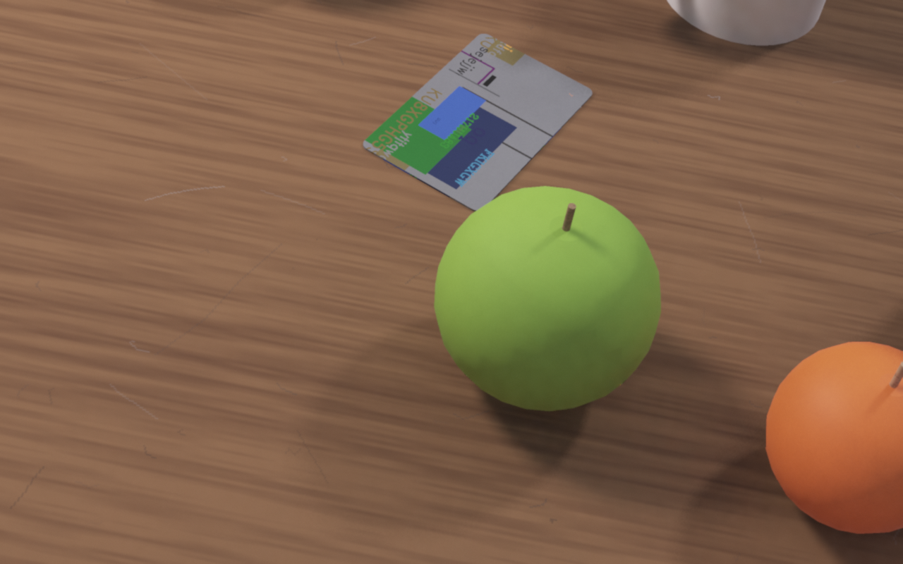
What's the range from the camera to the card @ (478, 121)?
A: 172.4 centimetres B: 101.2 centimetres C: 34.8 centimetres D: 59.4 centimetres
Answer: D: 59.4 centimetres
Find the distance between the point at (773, 94) and the point at (530, 407).
A: 20.9 centimetres B: 30.6 centimetres
Answer: A: 20.9 centimetres
What's the spatial distance between the point at (576, 424) and the card @ (478, 121)?
A: 26.1 centimetres B: 14.2 centimetres C: 7.8 centimetres D: 4.2 centimetres
Answer: B: 14.2 centimetres
Which one's further back, the point at (545, 382) or the point at (773, 94)?
A: the point at (545, 382) B: the point at (773, 94)
Answer: B: the point at (773, 94)
The point at (815, 405) from the point at (545, 382), distance?
A: 53.3 centimetres B: 15.2 centimetres C: 8.1 centimetres D: 28.5 centimetres
Answer: C: 8.1 centimetres
What's the distance to the point at (484, 297) from the camera position?
A: 21.5 centimetres B: 220.5 centimetres C: 46.7 centimetres D: 101.5 centimetres
Answer: C: 46.7 centimetres
